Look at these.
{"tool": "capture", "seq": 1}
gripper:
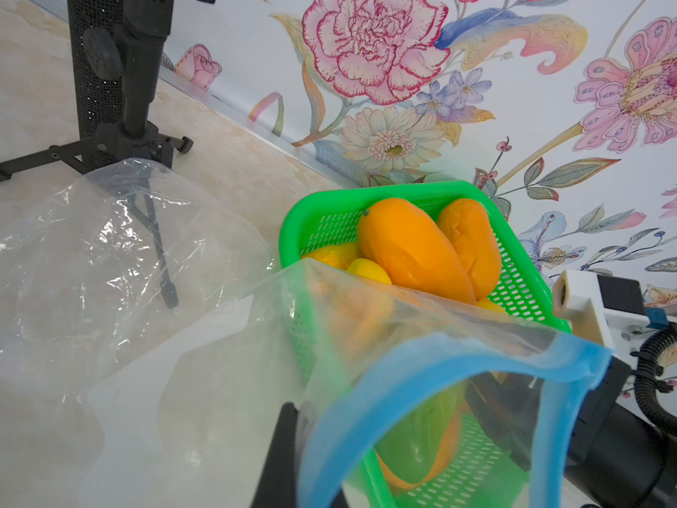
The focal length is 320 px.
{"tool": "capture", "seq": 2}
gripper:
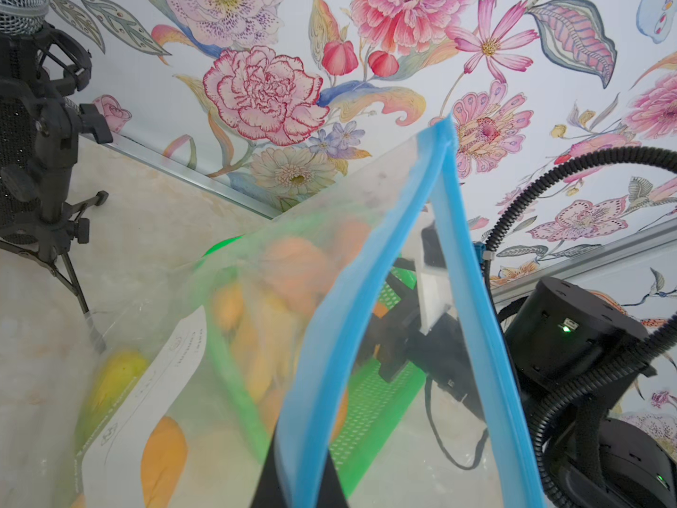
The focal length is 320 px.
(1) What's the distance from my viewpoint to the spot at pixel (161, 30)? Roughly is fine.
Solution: roughly 32 centimetres
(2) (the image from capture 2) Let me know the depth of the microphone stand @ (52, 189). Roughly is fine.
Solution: roughly 20 centimetres
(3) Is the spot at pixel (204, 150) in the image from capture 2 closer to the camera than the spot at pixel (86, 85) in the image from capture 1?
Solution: no
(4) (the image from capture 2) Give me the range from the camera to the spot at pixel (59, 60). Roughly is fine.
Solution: roughly 20 centimetres
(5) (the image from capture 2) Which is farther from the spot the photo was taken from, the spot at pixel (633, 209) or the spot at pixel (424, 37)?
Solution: the spot at pixel (633, 209)
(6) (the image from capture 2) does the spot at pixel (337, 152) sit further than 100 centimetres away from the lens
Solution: no
